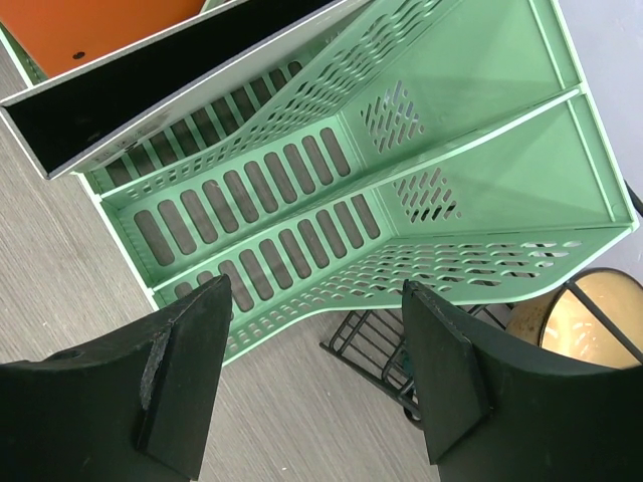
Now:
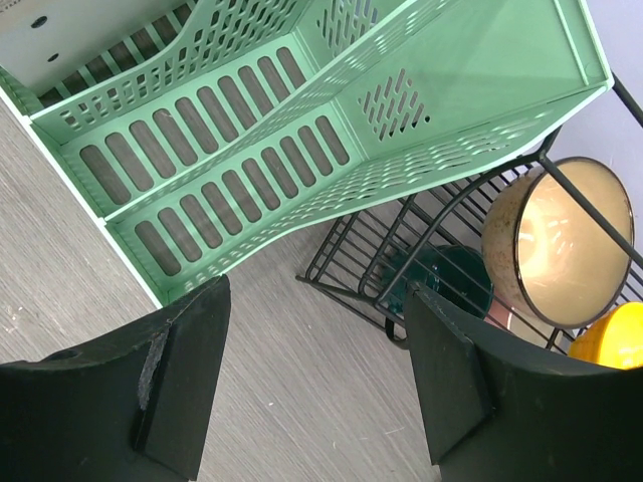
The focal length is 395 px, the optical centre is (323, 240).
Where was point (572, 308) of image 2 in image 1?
hidden
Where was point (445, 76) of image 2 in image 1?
[479, 183]
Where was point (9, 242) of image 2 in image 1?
[62, 294]
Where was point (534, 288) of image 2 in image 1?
hidden
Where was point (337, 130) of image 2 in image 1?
[371, 206]
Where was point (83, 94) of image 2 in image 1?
[149, 176]
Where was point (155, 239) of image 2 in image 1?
hidden
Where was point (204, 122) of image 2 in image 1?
[248, 193]
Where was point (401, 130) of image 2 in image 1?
[433, 218]
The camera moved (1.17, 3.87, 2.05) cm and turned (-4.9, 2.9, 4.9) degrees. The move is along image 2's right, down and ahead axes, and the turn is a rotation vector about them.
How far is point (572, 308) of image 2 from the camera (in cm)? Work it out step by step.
In image 1: hidden, so can't triangulate
Depth ≈ 30.8 cm
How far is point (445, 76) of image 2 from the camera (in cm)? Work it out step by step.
In image 1: (479, 183)
Lens distortion: small
With the camera's turn undone = (479, 183) rotated by (4.9, -2.9, -4.9) degrees = (452, 137)
Parallax in y = 137 - 76 = 61 px
Pixels from centre = 137 - 240 = -103 px
Depth = (focal length × move down - pixels from centre × move ahead) / parallax = (395 × 3.87 - (-103) × 2.05) / 61 = (1528.65 - (-211.15)) / 61 = 1739.8 / 61 = 28.5 cm
